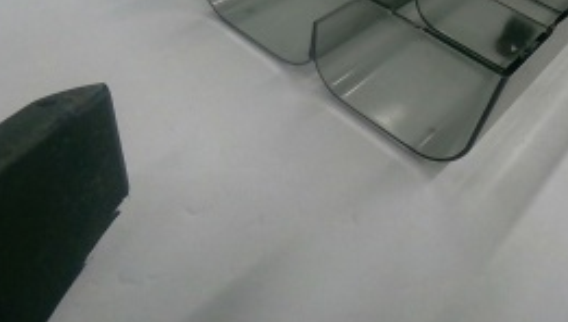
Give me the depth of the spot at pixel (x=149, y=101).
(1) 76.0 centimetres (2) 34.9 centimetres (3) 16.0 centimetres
(3) 16.0 centimetres
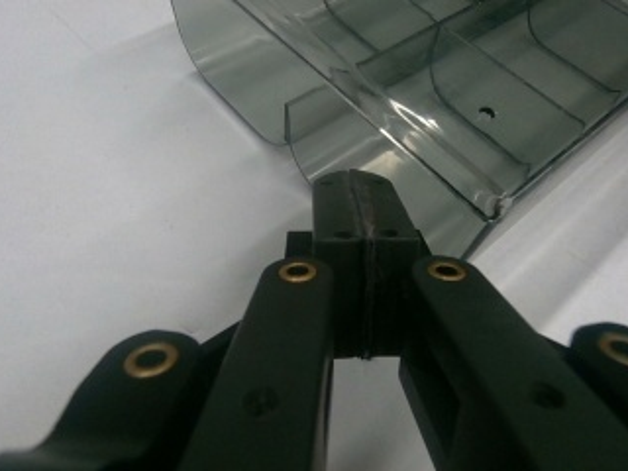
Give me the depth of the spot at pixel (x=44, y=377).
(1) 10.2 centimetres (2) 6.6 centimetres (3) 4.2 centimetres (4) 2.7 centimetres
(1) 10.2 centimetres
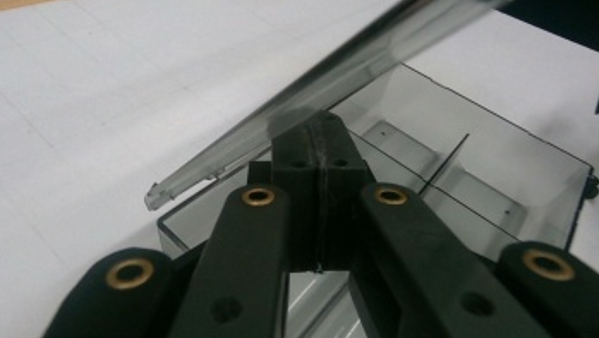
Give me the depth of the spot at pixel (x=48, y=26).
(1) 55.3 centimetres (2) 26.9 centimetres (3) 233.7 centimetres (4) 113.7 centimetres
(2) 26.9 centimetres
